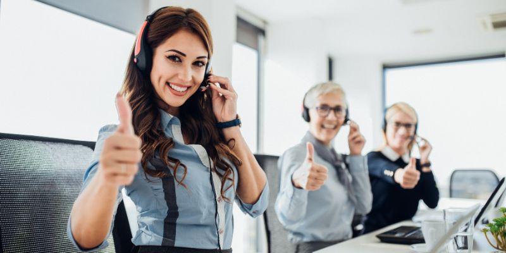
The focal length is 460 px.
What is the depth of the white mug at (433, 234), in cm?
137.8
